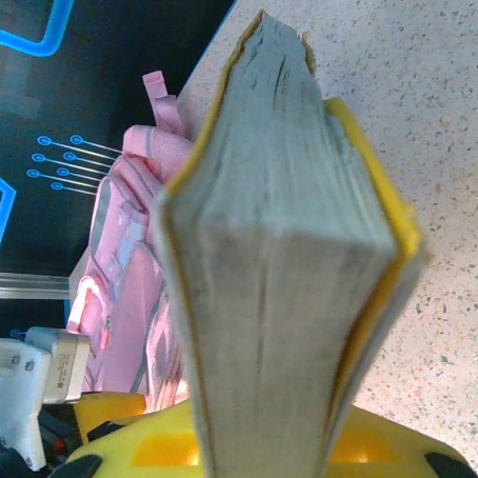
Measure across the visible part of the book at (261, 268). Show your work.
Physical size ≈ 2.9 cm
Edges: (155, 219), (388, 328)
Apparent size = sqrt((388 - 155)^2 + (328 - 219)^2) = 257 px
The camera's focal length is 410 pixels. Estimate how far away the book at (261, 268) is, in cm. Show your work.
Distance from the camera = focal length * physical size / apparent size = 410 * 2.9 / 257 = 4.6 cm
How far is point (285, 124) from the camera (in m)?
0.060
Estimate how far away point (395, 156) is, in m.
0.267
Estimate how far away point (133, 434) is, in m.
0.070
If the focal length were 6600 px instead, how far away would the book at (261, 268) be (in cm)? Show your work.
Distance from the camera = focal length * physical size / apparent size = 6600 * 2.9 / 257 = 74.5 cm
